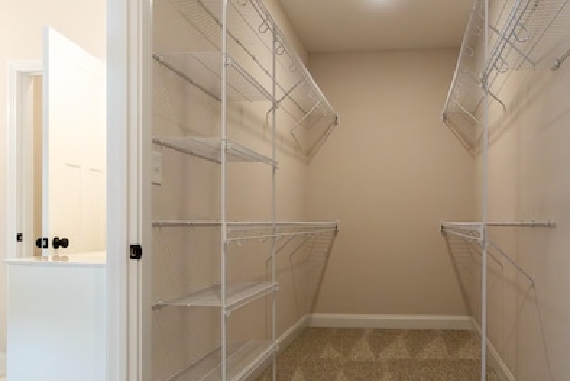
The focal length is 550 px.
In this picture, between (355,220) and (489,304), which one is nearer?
(489,304)

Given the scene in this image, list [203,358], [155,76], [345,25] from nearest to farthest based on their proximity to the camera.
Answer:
[155,76] < [203,358] < [345,25]

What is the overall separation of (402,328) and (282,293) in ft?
4.43

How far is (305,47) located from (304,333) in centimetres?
245

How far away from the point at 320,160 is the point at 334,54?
0.94 m

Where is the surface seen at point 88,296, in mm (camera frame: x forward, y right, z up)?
(2078, -747, -404)

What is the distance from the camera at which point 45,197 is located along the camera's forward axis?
252 centimetres

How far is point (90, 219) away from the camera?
2.95m

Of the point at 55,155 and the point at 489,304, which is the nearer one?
the point at 55,155

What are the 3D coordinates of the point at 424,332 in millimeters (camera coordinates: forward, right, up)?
(4545, 1173, -1193)

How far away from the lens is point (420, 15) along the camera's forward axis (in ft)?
13.5

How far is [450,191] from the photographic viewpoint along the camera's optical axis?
4765 millimetres

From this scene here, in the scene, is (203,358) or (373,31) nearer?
(203,358)

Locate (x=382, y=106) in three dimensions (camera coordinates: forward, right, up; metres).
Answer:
(4.90, 0.86, 0.73)

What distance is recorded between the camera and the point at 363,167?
4.91 meters

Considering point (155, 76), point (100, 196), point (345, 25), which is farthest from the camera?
point (345, 25)

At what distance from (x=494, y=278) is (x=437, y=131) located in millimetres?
1862

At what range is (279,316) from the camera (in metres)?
3.90

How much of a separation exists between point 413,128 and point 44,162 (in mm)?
3238

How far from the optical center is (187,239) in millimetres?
2311

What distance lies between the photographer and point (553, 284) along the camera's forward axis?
2041 millimetres

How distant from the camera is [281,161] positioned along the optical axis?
157 inches

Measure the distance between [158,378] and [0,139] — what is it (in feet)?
7.44
